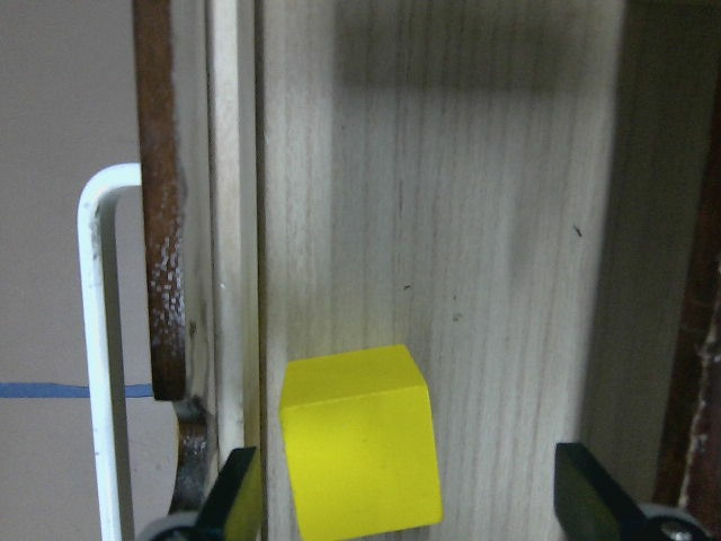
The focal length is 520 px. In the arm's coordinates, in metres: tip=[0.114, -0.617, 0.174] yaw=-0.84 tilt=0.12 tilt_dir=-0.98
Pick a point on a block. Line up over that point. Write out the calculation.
Block: at (356, 422)
Where the gripper would land: (400, 451)
Gap right in the image ~ -0.015 m
Gap up in the image ~ 0.011 m
Image right, in the arm's axes = (cos(yaw), sin(yaw)) = (cos(-0.84), sin(-0.84)) = (0.667, -0.745)
Image up, in the arm's axes = (-sin(yaw), cos(yaw)) = (0.745, 0.667)
Move = gap right * image right + gap up * image up = -0.015 * (0.667, -0.745) + 0.011 * (0.745, 0.667) = (-0.002, 0.019) m
New position = tip + move = (0.114, -0.617) + (-0.002, 0.019) = (0.112, -0.598) m
Length of the move = sqrt((-0.002)**2 + 0.019**2) = 0.019 m
Already lined up (within 0.02 m)? 0.019 < 0.02, so yes
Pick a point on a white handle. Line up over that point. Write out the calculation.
White handle: at (114, 180)
Where the gripper would land: (400, 451)
Gap right in the image ~ -0.086 m
Gap up in the image ~ 0.087 m
Image right, in the arm's axes = (cos(yaw), sin(yaw)) = (cos(-0.84), sin(-0.84)) = (0.667, -0.745)
Image up, in the arm's axes = (-sin(yaw), cos(yaw)) = (0.745, 0.667)
Move = gap right * image right + gap up * image up = -0.086 * (0.667, -0.745) + 0.087 * (0.745, 0.667) = (0.007, 0.122) m
New position = tip + move = (0.114, -0.617) + (0.007, 0.122) = (0.121, -0.495) m
Length of the move = sqrt(0.007**2 + 0.122**2) = 0.122 m
Already lined up (within 0.02 m)? 0.122 >= 0.02, so no
